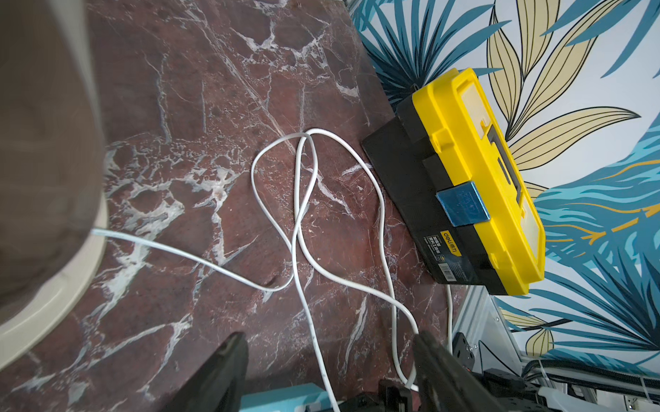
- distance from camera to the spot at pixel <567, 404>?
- Depth: 0.311 metres.
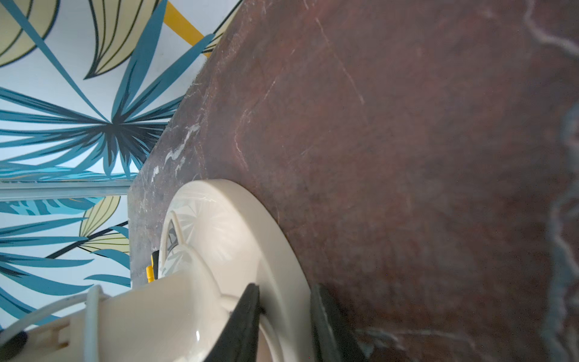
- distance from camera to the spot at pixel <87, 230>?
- Depth: 0.496 metres.
